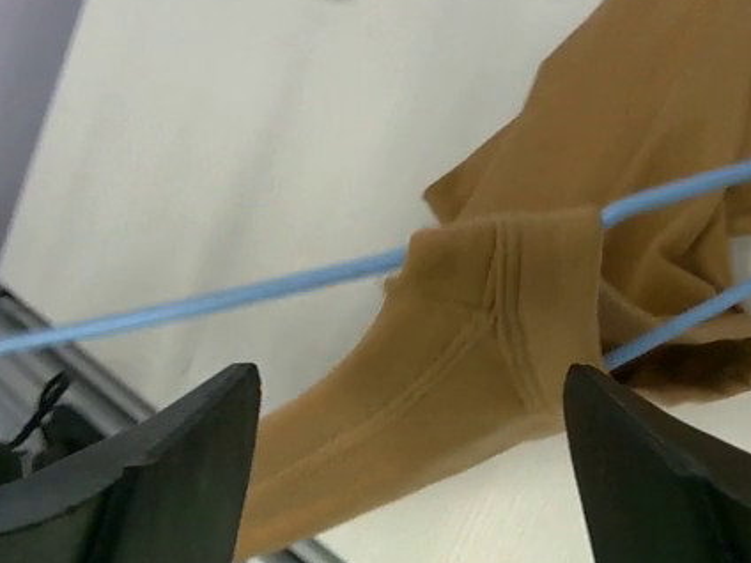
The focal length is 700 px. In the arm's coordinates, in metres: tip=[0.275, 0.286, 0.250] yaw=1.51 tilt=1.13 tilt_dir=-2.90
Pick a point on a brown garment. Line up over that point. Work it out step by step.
Brown garment: at (748, 36)
Spot straight below the gripper: (536, 390)
Offset right in the picture ≈ 0.057 m
Offset up in the picture ≈ 0.161 m
Picture right, in the arm's axes = (cos(yaw), sin(yaw)) = (cos(1.51), sin(1.51)) = (0.061, 0.998)
Picture up, in the arm's axes = (-sin(yaw), cos(yaw)) = (-0.998, 0.061)
Move = offset right × picture right + offset up × picture up = 0.057 × (0.061, 0.998) + 0.161 × (-0.998, 0.061) = (-0.157, 0.067) m
New position = tip + move = (0.275, 0.286) + (-0.157, 0.067) = (0.118, 0.353) m
Length of the move = √((-0.157)² + 0.067²) = 0.171 m
Lined up before the move (within 0.02 m)? 0.171 ≥ 0.02, so no
